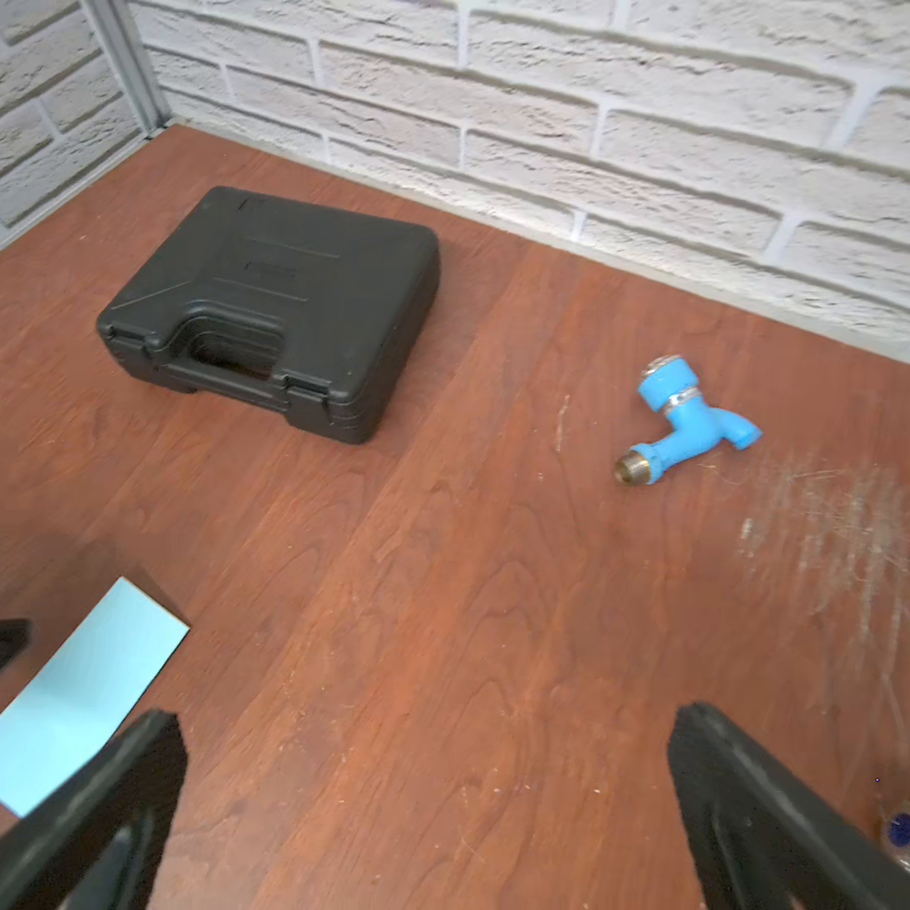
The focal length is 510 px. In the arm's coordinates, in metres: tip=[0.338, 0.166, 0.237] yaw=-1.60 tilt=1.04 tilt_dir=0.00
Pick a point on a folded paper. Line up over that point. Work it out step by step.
Folded paper: at (73, 700)
Going straight down, the gripper lands at: (450, 783)
Gap right in the picture ≈ -0.237 m
Gap up in the picture ≈ 0.038 m
Picture right, in the arm's axes = (cos(yaw), sin(yaw)) = (cos(-1.60), sin(-1.60)) = (-0.029, -1.000)
Picture up, in the arm's axes = (-sin(yaw), cos(yaw)) = (1.000, -0.029)
Move = gap right × picture right + gap up × picture up = -0.237 × (-0.029, -1.000) + 0.038 × (1.000, -0.029) = (0.045, 0.236) m
Goal = tip + move = (0.338, 0.166) + (0.045, 0.236) = (0.383, 0.402) m
Distance to move = √(0.045² + 0.236²) = 0.240 m
Lined up before moving (within 0.02 m)? 0.240 ≥ 0.02, so no
